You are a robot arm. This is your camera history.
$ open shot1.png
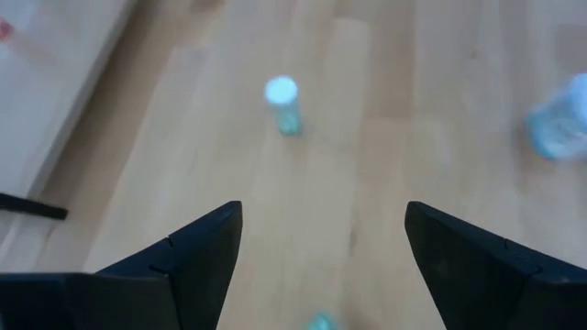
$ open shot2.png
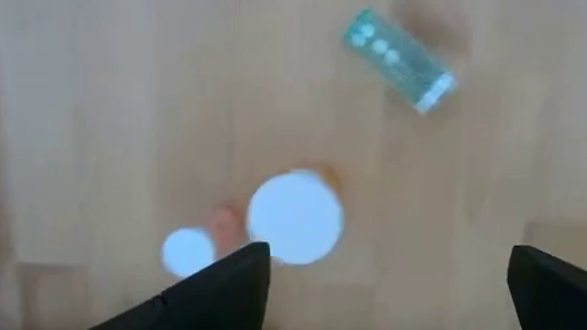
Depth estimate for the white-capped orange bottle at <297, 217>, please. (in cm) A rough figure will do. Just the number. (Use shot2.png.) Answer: 21
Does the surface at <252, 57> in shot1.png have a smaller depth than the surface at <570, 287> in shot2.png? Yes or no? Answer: no
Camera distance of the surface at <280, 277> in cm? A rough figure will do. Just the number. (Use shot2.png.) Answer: 28
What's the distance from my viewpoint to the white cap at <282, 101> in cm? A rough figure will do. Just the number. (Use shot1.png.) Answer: 25
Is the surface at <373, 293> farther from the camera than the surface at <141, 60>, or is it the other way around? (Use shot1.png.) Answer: surface at <141, 60>
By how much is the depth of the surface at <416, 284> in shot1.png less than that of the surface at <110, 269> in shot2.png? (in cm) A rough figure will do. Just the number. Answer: 6
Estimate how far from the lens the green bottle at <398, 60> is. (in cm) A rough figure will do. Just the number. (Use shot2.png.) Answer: 24
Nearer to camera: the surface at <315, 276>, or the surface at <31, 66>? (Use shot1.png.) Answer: surface at <315, 276>
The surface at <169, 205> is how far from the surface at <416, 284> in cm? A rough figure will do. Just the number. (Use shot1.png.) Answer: 23
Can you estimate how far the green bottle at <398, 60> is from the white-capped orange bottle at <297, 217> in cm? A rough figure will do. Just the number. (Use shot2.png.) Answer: 10
